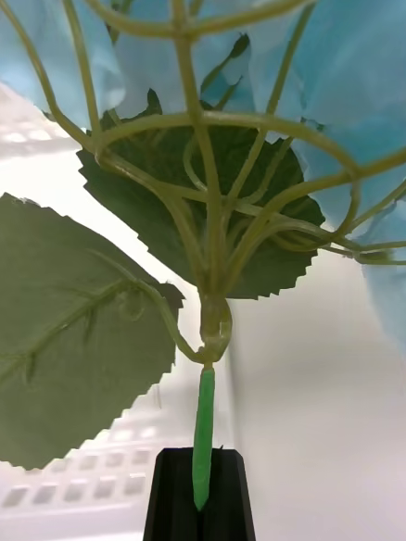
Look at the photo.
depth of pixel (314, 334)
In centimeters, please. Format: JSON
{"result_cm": 36.5}
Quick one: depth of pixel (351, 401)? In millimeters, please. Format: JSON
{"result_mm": 368}
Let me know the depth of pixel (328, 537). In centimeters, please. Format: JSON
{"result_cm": 37.1}
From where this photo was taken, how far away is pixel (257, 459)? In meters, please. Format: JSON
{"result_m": 0.367}
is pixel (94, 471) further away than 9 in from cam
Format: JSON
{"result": true}
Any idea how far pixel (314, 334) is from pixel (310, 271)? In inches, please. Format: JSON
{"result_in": 2.5}
